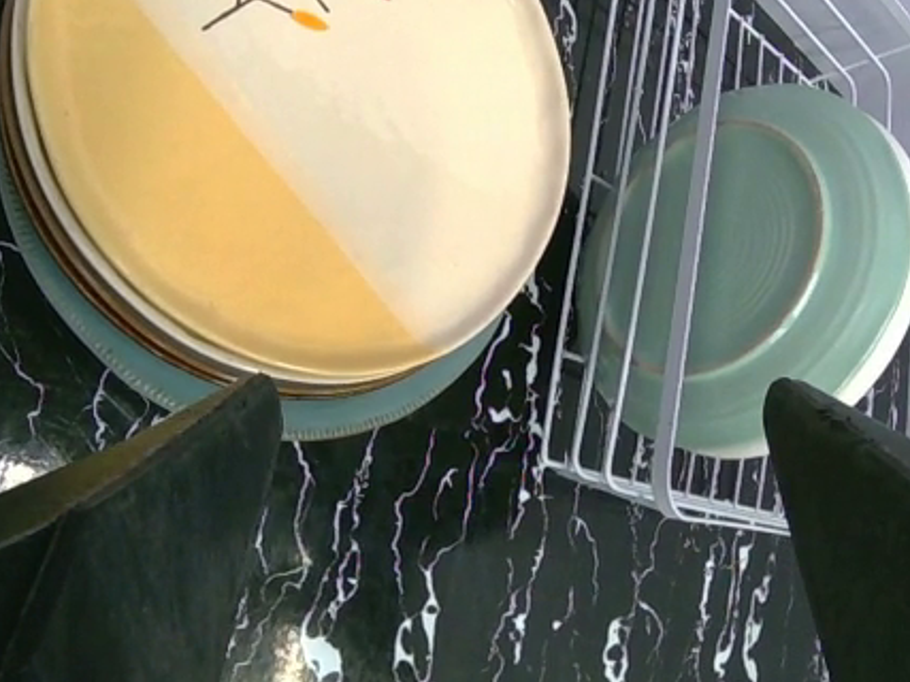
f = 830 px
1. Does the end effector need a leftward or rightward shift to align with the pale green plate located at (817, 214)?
right
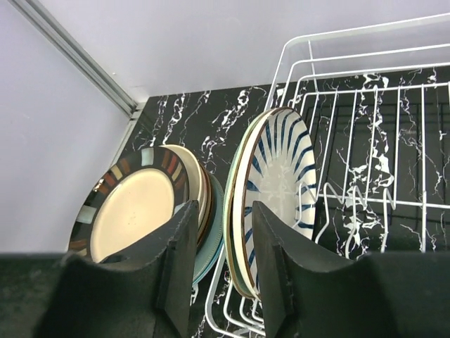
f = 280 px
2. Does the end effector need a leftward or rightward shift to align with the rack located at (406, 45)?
right
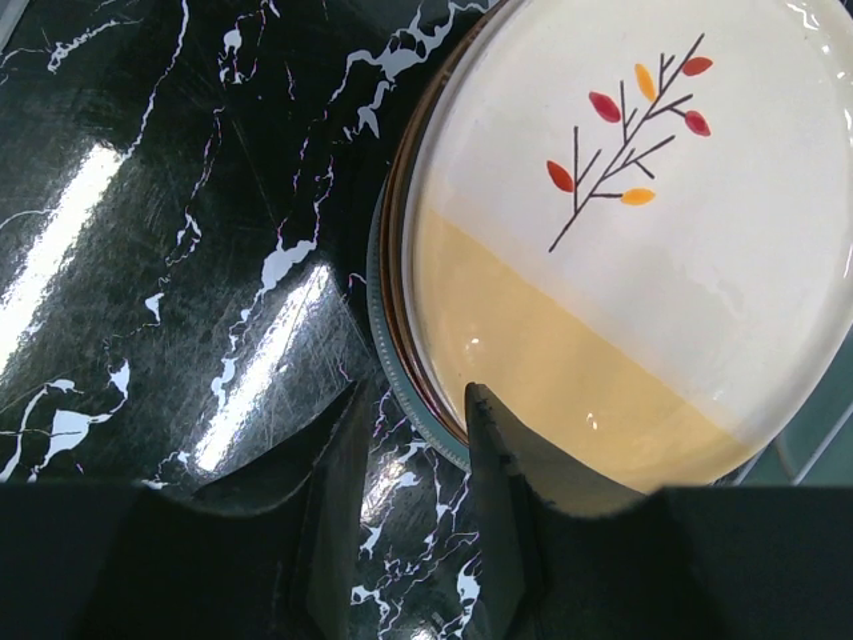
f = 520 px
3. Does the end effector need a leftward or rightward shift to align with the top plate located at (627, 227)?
right
